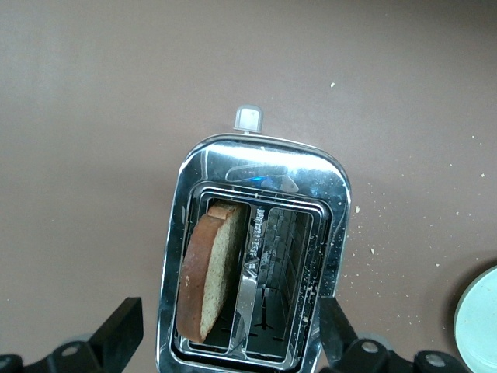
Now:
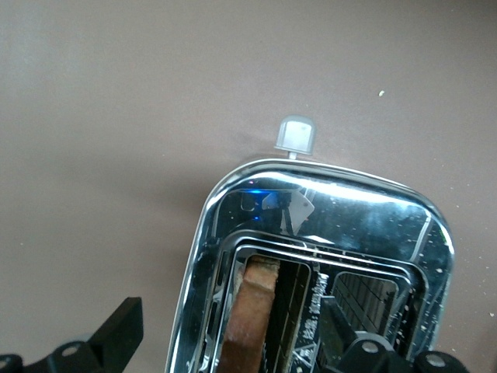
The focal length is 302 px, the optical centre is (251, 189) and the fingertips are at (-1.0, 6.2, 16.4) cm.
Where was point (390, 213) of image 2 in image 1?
[302, 165]
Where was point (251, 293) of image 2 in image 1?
[208, 219]
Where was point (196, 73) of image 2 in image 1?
[183, 77]
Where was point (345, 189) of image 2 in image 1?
[270, 151]
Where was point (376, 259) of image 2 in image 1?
[298, 198]
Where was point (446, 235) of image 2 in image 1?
[342, 178]
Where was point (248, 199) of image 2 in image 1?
[207, 160]
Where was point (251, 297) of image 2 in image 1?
[208, 220]
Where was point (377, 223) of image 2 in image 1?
[293, 172]
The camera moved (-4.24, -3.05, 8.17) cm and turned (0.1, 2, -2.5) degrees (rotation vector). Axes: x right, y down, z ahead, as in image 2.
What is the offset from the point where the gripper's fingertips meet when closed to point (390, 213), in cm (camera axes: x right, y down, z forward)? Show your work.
Same point in image 1: (302, 165)
Lens distortion: small
Without the rotation = (302, 165) rotated by (-0.1, -2, 2.5) degrees = (292, 168)
Parallax in x = 292 − 390 = -98 px
Pixels from centre = 292 − 251 = 41 px
Depth = (focal length × move right − pixels from centre × move ahead) / parallax = (302 × (-4.24) − 41 × 8.17) / (-98) = (-1280.48 − 334.97) / (-98) = -1615.45 / (-98) = 16.5 cm
Right of the camera = (x − centre x) × depth / focal length = (390 − 251) × 16.5 / 302 = 7.6 cm
Down from the camera = (y − centre y) × depth / focal length = (213 − 189) × 16.5 / 302 = 1.3 cm
From the fingertips = (right, down, depth) − fingertips = (7.6, 1.3, 16.5) − (-1.0, 6.2, 16.4) = (8.6, -4.9, 0.1) cm
Between the fingers? no
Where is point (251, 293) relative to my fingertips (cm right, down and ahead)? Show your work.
Same point in image 1: (208, 219)
Lens distortion: small
Without the rotation = (208, 219) rotated by (-0.1, -2, 2.5) degrees = (196, 218)
Parallax in y = 218 − 293 = -75 px
Pixels from centre = 218 − 189 = 29 px
Depth = (focal length × move down − pixels from centre × move ahead) / parallax = (302 × (-3.05) − 29 × 8.17) / (-75) = (-921.1 − 236.93) / (-75) = -1158.03 / (-75) = 15.4 cm
Right of the camera = (x − centre x) × depth / focal length = (251 − 251) × 15.4 / 302 = 0.0 cm
Down from the camera = (y − centre y) × depth / focal length = (293 − 189) × 15.4 / 302 = 5.3 cm
From the fingertips = (right, down, depth) − fingertips = (0.0, 5.3, 15.4) − (-1.0, 6.2, 16.4) = (1.0, -0.9, -1.0) cm
Between the fingers? yes
